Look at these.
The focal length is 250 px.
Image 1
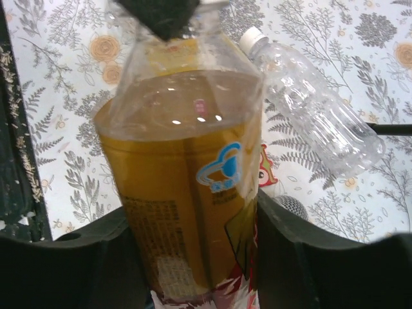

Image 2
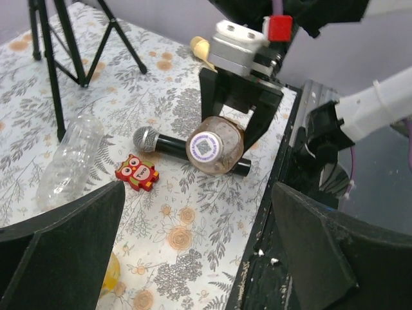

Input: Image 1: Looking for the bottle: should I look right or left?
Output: right
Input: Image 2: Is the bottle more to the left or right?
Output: left
